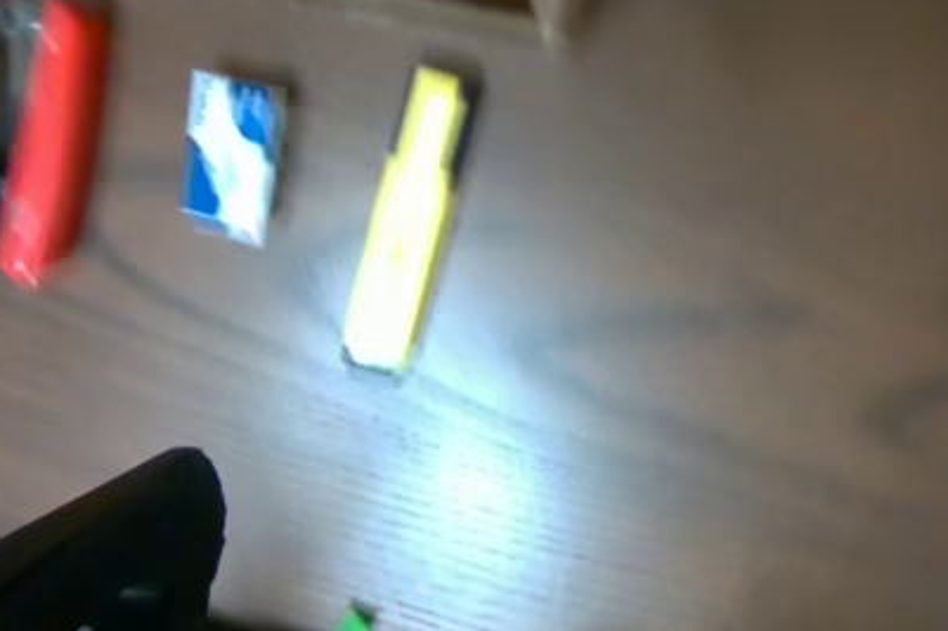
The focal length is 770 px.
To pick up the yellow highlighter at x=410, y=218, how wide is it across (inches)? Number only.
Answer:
1.1
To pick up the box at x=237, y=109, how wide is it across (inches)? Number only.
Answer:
1.2
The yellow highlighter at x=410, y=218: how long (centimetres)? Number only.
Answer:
11.2
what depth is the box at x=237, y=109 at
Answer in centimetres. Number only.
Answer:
26.9
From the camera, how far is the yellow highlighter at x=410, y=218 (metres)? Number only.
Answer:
0.277
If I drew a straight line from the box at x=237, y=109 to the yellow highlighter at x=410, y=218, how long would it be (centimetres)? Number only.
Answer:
7.1
